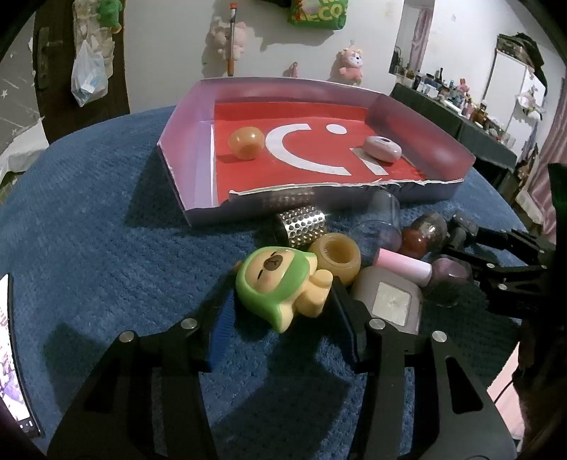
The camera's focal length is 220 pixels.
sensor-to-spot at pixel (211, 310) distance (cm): 8.5
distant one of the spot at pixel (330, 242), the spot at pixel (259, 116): spot at pixel (259, 116)
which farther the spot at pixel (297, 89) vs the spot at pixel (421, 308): spot at pixel (297, 89)
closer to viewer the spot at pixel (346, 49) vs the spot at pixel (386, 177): spot at pixel (386, 177)
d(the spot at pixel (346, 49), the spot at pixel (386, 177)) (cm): 134.7
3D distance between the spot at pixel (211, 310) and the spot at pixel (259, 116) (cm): 29.3
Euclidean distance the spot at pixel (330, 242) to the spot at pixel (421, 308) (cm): 7.4
